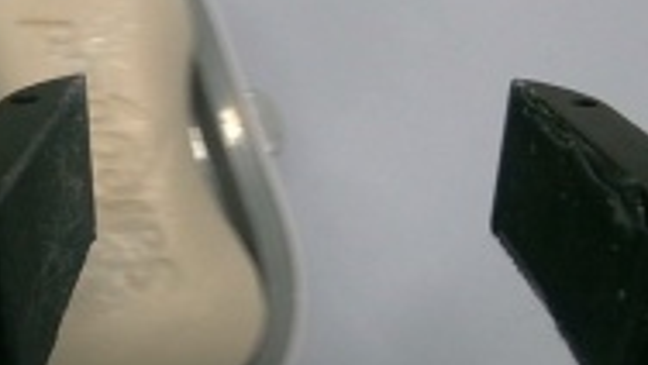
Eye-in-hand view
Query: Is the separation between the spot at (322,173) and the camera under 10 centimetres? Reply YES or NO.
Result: NO.
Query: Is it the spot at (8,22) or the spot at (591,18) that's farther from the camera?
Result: spot at (591,18)
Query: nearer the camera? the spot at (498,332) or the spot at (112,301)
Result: spot at (112,301)
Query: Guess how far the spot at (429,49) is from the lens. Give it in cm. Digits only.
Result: 20.9
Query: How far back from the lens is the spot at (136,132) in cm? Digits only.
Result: 14.1
